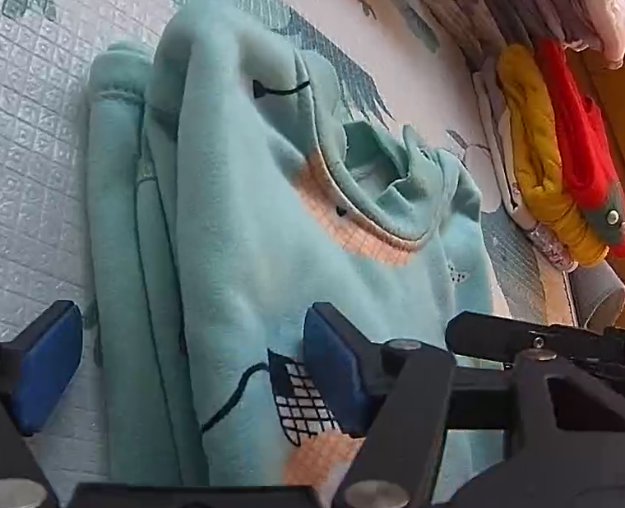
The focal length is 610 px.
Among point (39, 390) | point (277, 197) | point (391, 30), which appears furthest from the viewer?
point (391, 30)

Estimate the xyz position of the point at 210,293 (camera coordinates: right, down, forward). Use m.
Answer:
(-0.023, 0.009, 0.136)

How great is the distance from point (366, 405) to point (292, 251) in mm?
76

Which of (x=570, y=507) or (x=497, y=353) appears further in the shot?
(x=497, y=353)

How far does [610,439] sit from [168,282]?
0.400 feet

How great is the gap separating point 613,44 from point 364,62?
0.383 meters

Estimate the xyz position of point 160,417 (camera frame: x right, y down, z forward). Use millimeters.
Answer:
(-39, 45, 157)

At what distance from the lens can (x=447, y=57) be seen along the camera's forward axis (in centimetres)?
60.3

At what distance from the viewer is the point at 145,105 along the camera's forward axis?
17.8 centimetres

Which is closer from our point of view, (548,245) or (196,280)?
(196,280)

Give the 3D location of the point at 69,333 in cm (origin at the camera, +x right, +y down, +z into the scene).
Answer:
(-5.2, 1.8, 12.6)

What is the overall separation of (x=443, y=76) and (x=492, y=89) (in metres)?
0.092

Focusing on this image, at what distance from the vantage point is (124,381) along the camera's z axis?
0.160 meters

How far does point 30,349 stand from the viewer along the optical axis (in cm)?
9.9

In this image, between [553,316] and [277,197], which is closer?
[277,197]

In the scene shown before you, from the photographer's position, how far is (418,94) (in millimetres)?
477

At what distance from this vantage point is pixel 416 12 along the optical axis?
57.6 centimetres

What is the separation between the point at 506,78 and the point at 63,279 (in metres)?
0.558

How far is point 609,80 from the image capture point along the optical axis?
144.9 centimetres

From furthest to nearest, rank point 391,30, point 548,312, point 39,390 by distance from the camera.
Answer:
point 548,312, point 391,30, point 39,390

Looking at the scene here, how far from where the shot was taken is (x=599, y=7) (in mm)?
577

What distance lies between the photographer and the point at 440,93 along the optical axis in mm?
532

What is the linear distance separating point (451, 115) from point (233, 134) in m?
0.422
